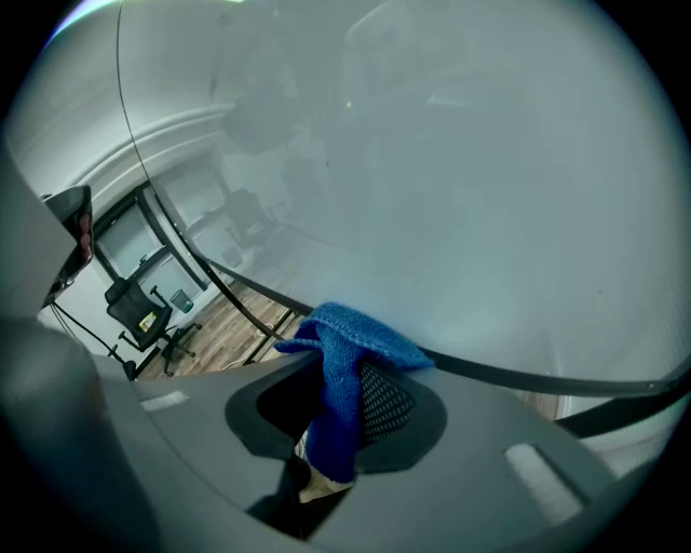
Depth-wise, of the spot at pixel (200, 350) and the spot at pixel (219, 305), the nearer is the spot at pixel (200, 350).
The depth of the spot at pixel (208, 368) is 98.6 cm.
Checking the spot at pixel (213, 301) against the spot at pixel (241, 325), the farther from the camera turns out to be the spot at pixel (213, 301).
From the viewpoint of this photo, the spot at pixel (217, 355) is 106.9 cm away.
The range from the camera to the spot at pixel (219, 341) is 117.7 cm.
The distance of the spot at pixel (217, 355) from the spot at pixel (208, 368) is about 13.3 cm.
